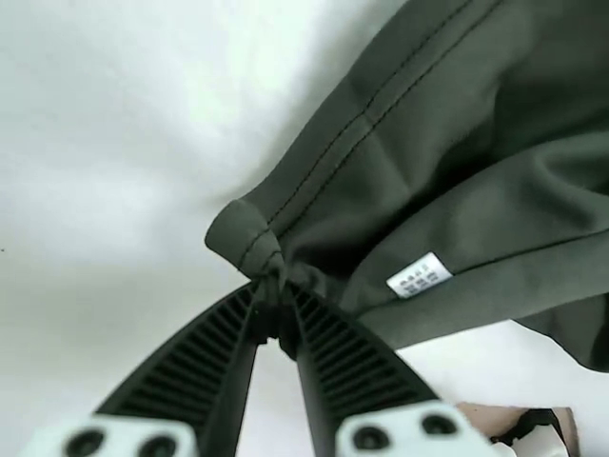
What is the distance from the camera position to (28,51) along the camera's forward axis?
0.135m

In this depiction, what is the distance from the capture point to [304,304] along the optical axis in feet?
0.399

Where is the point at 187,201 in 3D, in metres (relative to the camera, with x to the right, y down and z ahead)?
(-0.044, -0.010, 0.164)

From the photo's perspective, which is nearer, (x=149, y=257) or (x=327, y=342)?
(x=327, y=342)

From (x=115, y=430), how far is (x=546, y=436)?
25.0 cm

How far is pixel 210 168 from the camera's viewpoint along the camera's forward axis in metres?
0.158

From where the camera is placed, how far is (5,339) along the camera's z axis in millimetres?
192

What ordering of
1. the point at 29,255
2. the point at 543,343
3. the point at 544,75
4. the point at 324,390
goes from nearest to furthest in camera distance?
the point at 324,390, the point at 544,75, the point at 29,255, the point at 543,343

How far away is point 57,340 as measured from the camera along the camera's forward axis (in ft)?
0.635

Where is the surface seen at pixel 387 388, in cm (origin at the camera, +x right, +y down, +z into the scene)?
(1.7, 3.2, 8.7)

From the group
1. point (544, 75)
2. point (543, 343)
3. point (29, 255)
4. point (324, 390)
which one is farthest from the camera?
point (543, 343)

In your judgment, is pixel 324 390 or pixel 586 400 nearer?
pixel 324 390

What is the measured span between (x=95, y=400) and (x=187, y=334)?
0.148 m

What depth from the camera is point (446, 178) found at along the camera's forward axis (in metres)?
0.156

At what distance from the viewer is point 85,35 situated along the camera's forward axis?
0.134m

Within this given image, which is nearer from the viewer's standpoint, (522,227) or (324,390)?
(324,390)

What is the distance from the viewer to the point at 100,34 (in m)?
0.134

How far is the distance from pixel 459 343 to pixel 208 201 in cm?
13.7

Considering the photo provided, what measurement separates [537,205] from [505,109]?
34 mm

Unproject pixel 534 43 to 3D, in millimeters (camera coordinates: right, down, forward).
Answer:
(73, -58, 136)

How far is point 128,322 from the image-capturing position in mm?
191

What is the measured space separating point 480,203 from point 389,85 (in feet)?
0.162

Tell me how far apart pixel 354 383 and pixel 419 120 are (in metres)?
0.089
